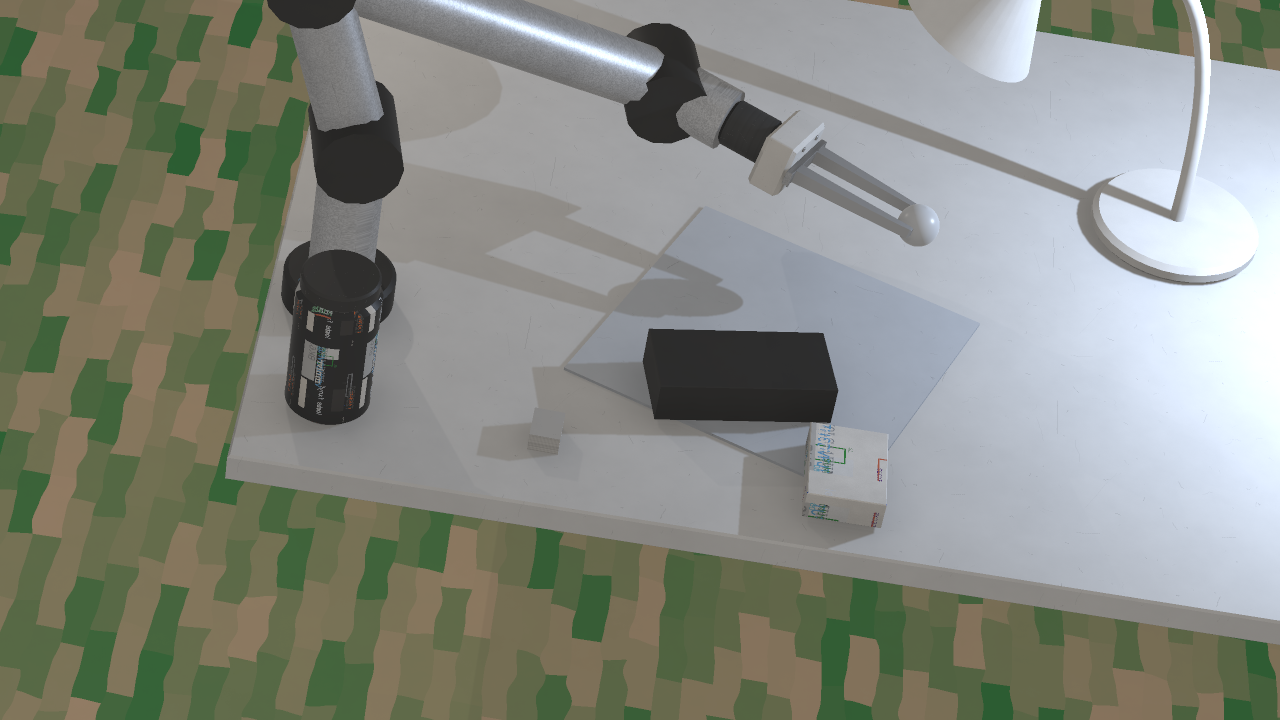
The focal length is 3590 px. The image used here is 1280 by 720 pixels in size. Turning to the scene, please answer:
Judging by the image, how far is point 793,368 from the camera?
3.087m

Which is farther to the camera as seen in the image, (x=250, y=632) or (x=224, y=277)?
(x=224, y=277)

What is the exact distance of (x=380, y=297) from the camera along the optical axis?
2954mm

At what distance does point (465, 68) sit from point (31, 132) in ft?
3.296

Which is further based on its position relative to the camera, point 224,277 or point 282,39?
point 282,39

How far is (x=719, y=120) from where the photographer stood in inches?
124.92

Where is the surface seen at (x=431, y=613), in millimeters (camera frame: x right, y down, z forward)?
(-217, 264, 3743)

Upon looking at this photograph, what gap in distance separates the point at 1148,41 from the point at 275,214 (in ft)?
4.097

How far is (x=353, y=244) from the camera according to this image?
10.034ft

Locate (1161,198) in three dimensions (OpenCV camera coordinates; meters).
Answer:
(0.492, -0.152, 3.392)

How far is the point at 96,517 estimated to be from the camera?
3.780 meters

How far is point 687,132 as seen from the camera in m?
3.199

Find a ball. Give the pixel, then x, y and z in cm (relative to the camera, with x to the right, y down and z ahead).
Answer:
[920,224], at (24.6, -11.9, 314.9)

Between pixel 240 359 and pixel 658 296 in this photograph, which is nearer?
pixel 658 296

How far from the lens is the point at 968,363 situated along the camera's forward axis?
319.2cm

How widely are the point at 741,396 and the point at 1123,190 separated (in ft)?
1.740

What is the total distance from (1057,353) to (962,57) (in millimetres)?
284

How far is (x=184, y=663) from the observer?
3.638 meters
